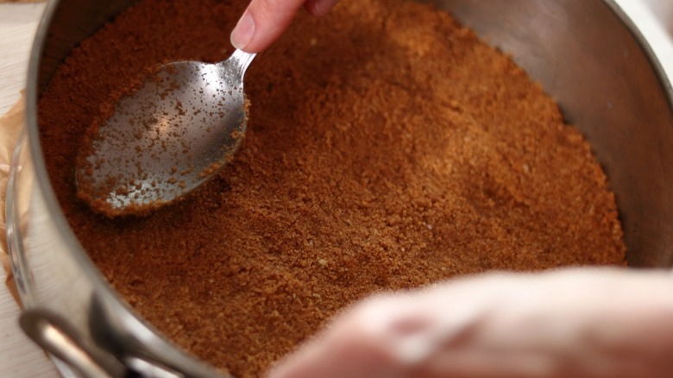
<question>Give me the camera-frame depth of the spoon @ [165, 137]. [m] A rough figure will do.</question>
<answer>Approx. 0.30 m</answer>
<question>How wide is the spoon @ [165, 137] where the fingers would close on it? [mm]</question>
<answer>Approx. 36 mm</answer>
